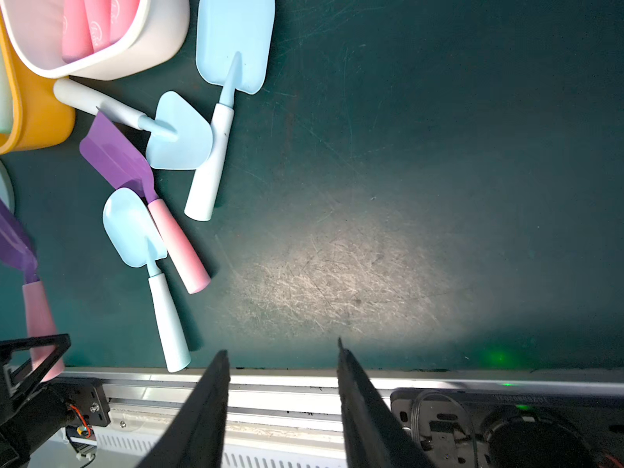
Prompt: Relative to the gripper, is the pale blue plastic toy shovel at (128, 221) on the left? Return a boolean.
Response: True

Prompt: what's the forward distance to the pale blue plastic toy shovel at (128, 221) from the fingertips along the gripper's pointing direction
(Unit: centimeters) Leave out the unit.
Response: 20.7

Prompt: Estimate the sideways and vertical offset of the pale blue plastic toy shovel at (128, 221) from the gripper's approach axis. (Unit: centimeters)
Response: 17.4 to the left / 4.6 down

